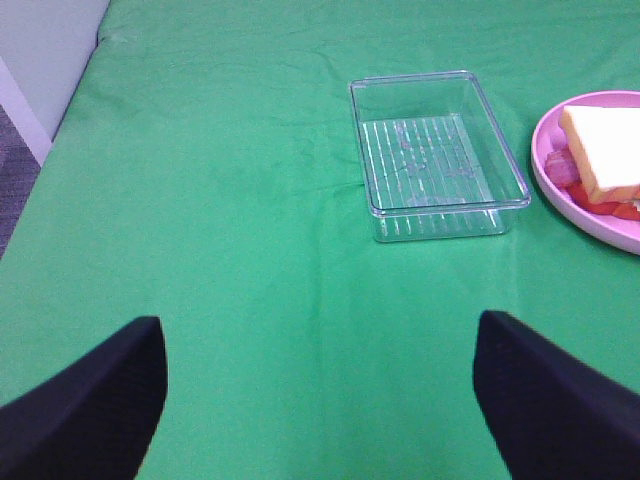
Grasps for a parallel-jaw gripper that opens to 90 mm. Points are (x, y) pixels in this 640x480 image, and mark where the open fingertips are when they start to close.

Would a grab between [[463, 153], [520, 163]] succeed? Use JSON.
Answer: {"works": true}

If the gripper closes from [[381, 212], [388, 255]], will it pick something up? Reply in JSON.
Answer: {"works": false, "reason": "off_balance"}

